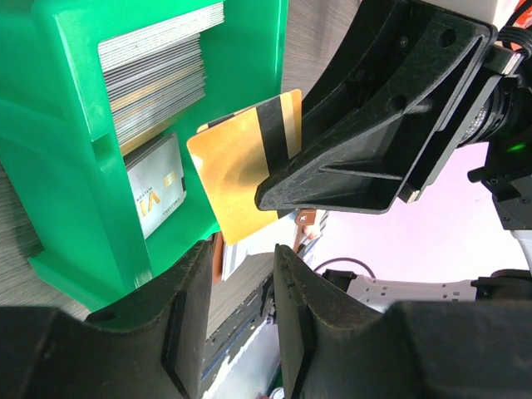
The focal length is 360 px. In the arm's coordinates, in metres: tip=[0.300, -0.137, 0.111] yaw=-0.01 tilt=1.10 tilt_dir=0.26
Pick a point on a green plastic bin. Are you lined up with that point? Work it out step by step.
Green plastic bin: pixel (22, 89)
Spot straight below the gripper: (74, 183)
Gap right in the picture ≈ -0.038 m
Gap up in the picture ≈ 0.069 m
Picture right, in the arm's axes = (cos(yaw), sin(yaw)) = (cos(-0.01), sin(-0.01)) = (1.000, -0.010)
Picture up, in the arm's axes = (-sin(yaw), cos(yaw)) = (0.010, 1.000)
Move = gap right × picture right + gap up × picture up = -0.038 × (1.000, -0.010) + 0.069 × (0.010, 1.000) = (-0.037, 0.069) m
New position = tip + move = (0.300, -0.137) + (-0.037, 0.069) = (0.263, -0.068) m
Distance to move = √((-0.037)² + 0.069²) = 0.078 m
Lined up (within 0.02 m)? 0.078 ≥ 0.02, so no
